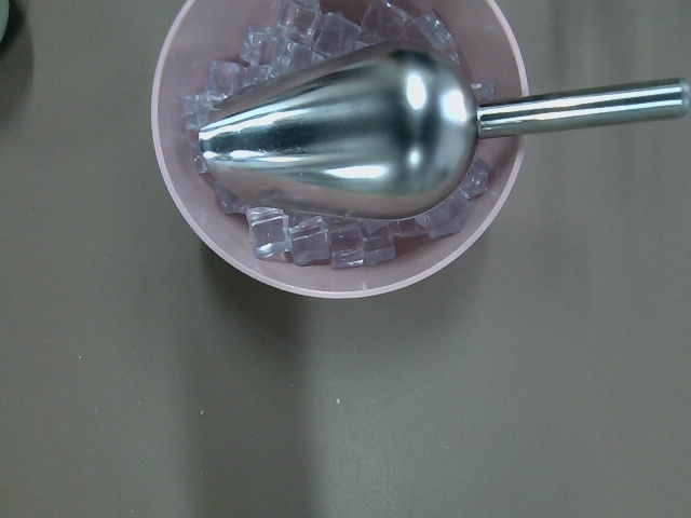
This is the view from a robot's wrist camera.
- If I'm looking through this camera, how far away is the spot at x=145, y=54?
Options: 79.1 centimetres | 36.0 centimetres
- 36.0 centimetres
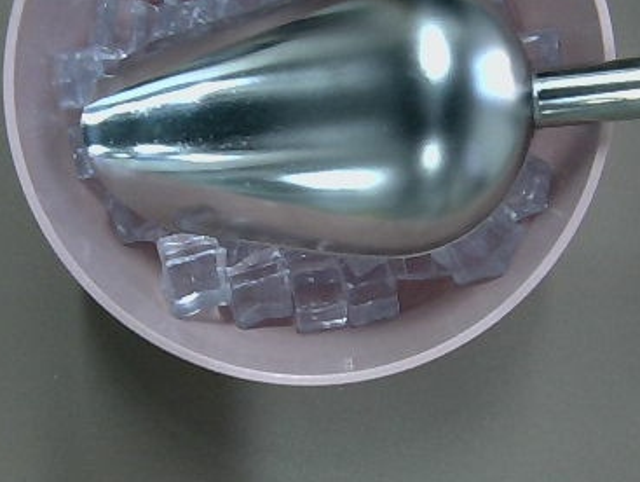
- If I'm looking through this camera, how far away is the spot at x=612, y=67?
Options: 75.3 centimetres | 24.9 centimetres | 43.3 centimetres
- 24.9 centimetres
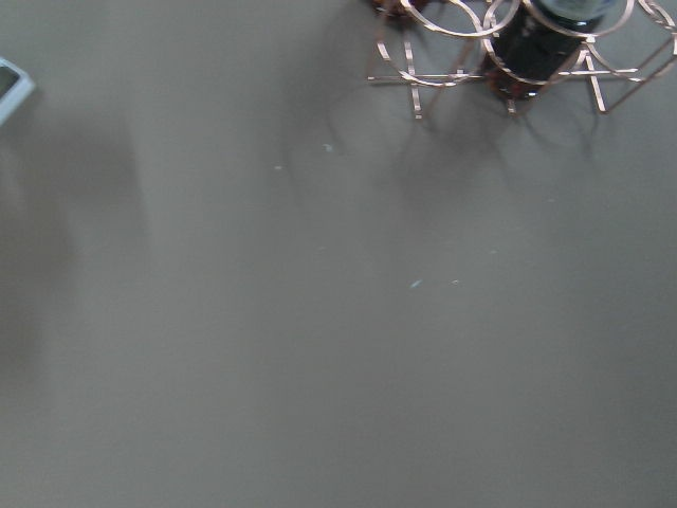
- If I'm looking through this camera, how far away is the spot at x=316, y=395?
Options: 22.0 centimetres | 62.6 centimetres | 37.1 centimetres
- 37.1 centimetres
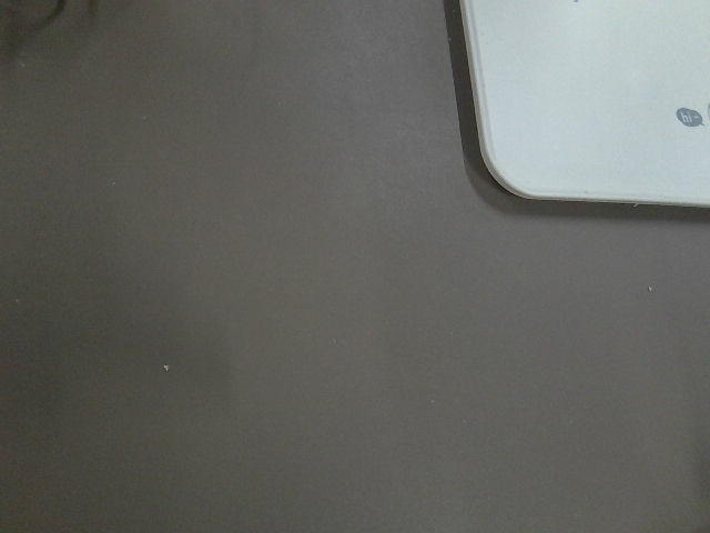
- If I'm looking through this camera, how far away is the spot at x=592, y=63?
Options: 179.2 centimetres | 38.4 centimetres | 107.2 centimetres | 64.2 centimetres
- 38.4 centimetres
